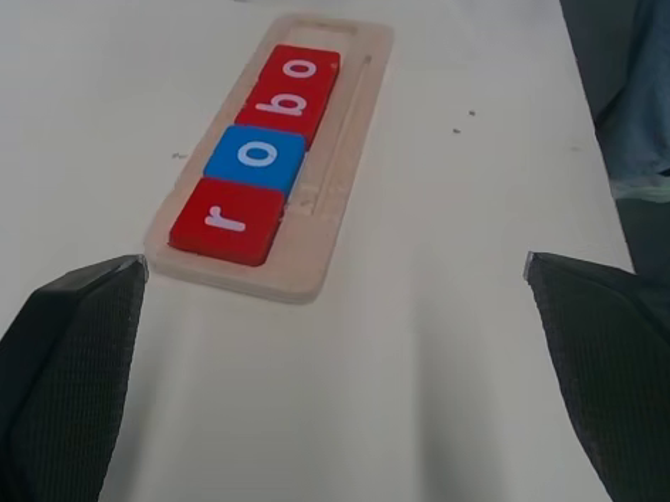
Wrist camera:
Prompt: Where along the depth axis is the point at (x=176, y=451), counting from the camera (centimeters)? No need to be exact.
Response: Approx. 15 cm

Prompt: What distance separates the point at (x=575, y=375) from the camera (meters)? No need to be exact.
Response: Approx. 0.09 m

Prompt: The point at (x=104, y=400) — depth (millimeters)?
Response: Approx. 81 mm

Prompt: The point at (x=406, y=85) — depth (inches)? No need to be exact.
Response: Approx. 11 in

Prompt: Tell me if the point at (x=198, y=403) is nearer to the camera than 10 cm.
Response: No

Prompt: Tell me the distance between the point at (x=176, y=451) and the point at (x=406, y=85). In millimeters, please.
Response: Approx. 194 mm

